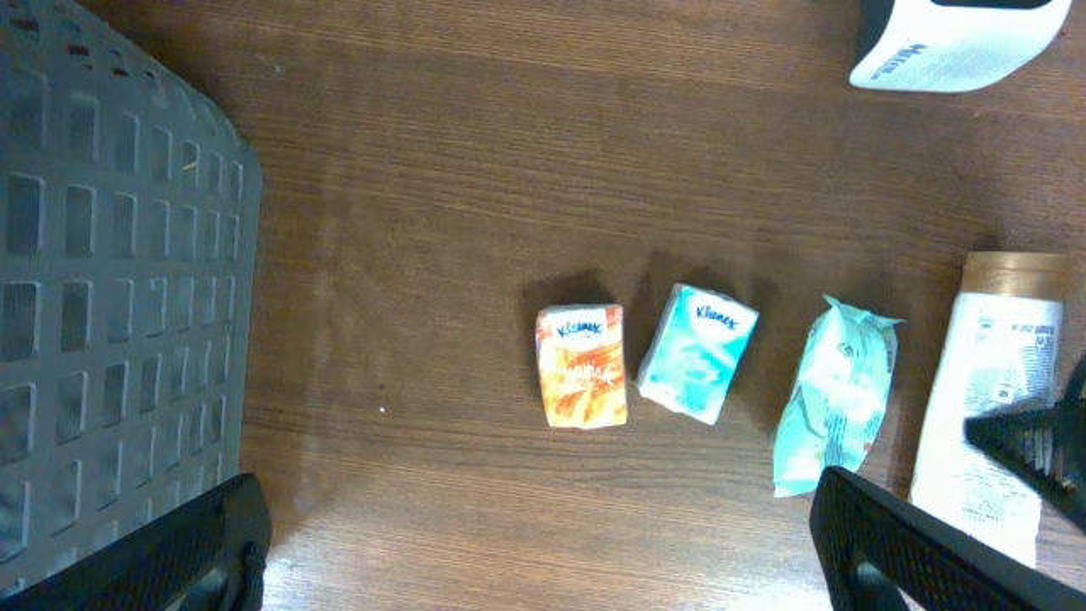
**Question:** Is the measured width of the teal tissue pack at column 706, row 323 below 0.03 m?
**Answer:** no

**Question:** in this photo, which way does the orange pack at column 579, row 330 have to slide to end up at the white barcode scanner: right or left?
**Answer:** right

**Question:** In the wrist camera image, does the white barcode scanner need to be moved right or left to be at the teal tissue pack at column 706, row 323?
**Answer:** left

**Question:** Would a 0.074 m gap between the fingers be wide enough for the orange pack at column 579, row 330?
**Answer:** yes

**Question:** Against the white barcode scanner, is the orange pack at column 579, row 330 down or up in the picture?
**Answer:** down

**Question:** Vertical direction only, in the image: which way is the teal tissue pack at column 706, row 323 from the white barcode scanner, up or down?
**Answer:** down

